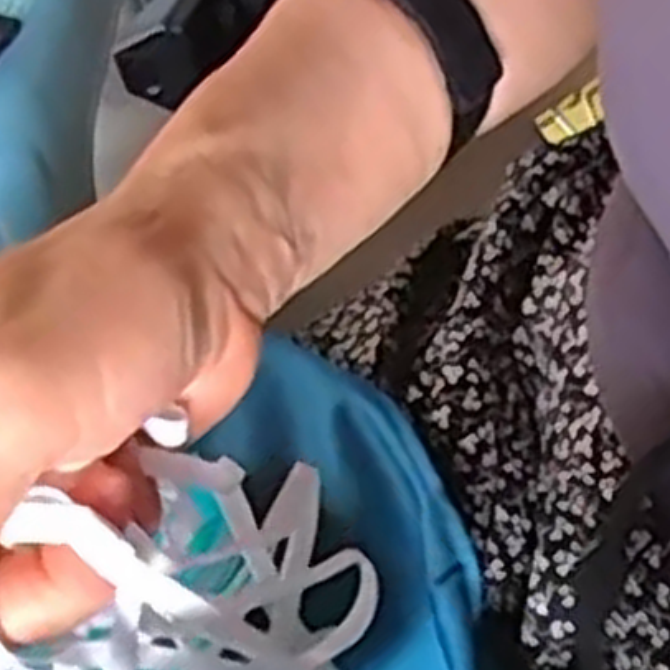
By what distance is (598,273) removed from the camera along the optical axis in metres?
0.429

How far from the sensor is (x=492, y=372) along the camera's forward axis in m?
0.451

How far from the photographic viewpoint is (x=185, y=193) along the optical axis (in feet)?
0.942

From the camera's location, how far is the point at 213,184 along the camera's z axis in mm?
292

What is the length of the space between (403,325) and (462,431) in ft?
0.218

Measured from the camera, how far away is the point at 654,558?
1.223ft

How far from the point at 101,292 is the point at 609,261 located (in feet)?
0.704

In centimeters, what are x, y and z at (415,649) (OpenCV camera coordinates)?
(2.7, 10.5, 42.7)

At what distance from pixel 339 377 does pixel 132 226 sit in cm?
18.5

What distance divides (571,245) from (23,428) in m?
0.265

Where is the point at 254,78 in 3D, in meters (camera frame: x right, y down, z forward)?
(-0.020, -0.063, 0.319)

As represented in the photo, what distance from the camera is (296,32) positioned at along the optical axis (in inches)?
13.18

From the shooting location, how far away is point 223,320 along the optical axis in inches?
11.42

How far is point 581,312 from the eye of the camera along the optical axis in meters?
0.430

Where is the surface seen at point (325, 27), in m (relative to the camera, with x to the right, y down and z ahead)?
(-0.002, -0.080, 0.335)

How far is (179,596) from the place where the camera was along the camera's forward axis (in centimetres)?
27.8
